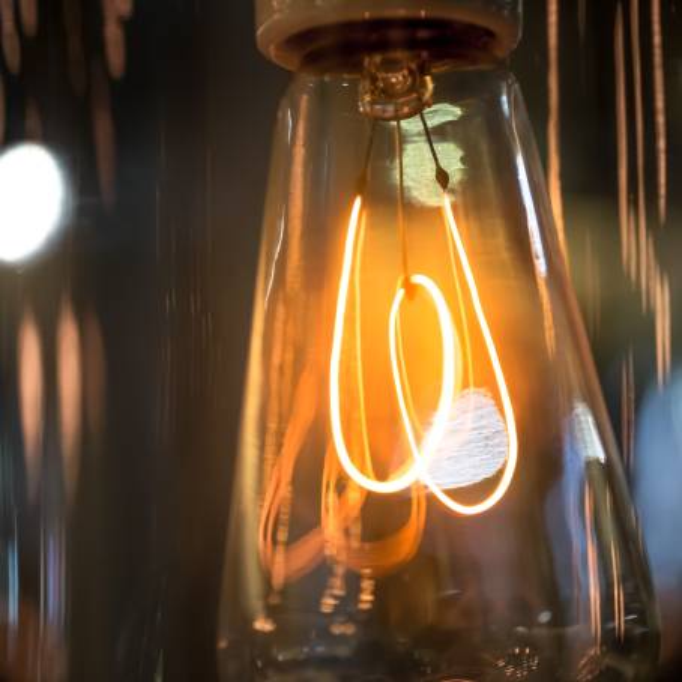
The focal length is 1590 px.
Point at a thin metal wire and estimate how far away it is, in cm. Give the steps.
Pixel: (401, 202)
Edge pixels: (397, 120), (406, 286)
Size in pixels = √((406 − 397)² + (286 − 120)²) = 166 px
Actual size ≈ 2.4 cm
Distance from the camera = focal length × actual size ÷ size in pixels = 1590 × 2.4 ÷ 166 = 23.0 cm
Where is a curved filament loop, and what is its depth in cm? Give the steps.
Pixel: (401, 377)
Edge pixels: (359, 197), (446, 506)
Size in pixels = √((446 − 359)² + (506 − 197)²) = 321 px
Actual size ≈ 4.6 cm
Distance from the camera = focal length × actual size ÷ size in pixels = 1590 × 4.6 ÷ 321 = 22.8 cm
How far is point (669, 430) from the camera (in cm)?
28.4
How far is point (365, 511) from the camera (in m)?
0.224
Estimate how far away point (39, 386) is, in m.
0.269
